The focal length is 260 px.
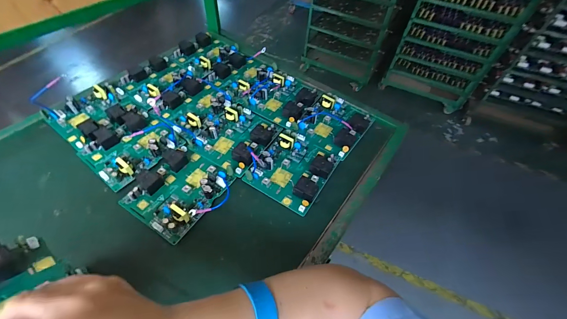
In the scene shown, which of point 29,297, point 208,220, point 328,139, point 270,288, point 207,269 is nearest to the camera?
point 29,297

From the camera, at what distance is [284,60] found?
2.19m

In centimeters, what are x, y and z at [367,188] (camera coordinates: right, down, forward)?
(13.0, 4.5, 40.2)

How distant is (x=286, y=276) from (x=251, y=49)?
86.55 inches

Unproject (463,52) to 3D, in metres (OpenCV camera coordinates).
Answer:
(1.065, -0.630, 1.536)

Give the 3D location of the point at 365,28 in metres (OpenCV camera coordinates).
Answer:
(0.543, -0.870, 1.725)

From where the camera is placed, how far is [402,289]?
1228 mm

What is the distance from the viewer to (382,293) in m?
0.25

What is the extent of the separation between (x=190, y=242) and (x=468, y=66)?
1860mm

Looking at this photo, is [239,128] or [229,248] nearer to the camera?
[229,248]

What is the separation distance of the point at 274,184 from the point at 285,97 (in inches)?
8.16

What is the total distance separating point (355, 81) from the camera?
1905mm

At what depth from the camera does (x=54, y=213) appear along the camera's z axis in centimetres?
37.0

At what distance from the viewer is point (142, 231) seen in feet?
1.17

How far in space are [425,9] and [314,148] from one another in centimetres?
151.9

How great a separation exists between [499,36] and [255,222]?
1719 millimetres

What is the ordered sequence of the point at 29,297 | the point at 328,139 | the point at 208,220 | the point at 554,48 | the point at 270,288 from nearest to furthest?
the point at 29,297
the point at 270,288
the point at 208,220
the point at 328,139
the point at 554,48

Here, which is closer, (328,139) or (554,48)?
(328,139)

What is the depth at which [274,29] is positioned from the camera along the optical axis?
7.869 ft

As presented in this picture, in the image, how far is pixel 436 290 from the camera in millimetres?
1262

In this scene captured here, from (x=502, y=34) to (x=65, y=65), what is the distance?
306.2cm

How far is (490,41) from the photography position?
1.42 m

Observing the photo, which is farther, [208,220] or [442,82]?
[442,82]
